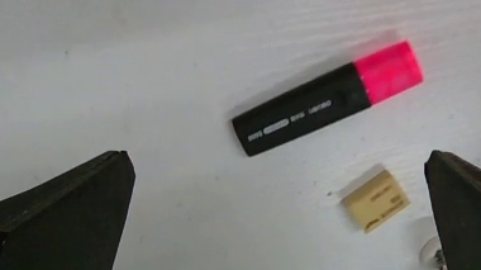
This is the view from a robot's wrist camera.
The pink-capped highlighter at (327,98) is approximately 26 mm in width.
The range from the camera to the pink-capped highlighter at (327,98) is 262 mm.
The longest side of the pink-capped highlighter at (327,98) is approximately 106 mm.
